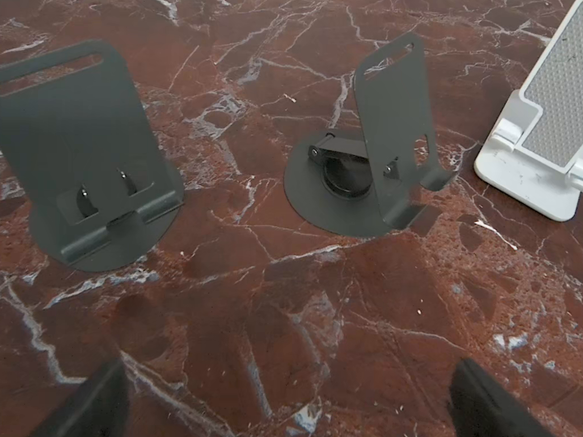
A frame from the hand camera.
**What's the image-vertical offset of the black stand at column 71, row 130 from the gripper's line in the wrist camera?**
Up by 1.0 inches

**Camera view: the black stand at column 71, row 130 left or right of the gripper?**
Left

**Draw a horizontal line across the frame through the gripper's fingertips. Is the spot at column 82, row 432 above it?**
No

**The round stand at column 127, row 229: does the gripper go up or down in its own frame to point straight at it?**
Down

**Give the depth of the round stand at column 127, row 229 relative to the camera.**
7.5 inches

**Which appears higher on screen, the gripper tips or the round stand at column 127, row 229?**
The round stand at column 127, row 229

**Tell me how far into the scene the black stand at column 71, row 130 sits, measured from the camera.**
6.6 inches

